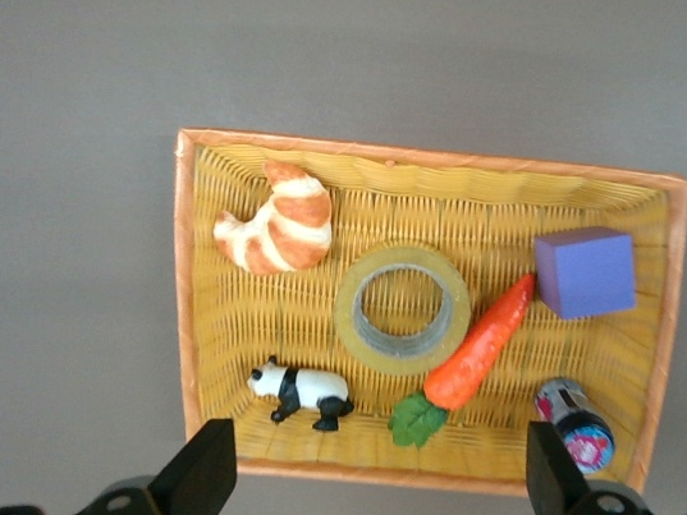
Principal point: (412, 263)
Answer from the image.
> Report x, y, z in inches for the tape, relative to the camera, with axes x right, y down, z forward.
(-0.5, 3.0, 16.5)
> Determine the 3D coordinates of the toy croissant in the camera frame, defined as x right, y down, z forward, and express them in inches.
(-3.9, -0.8, 15.4)
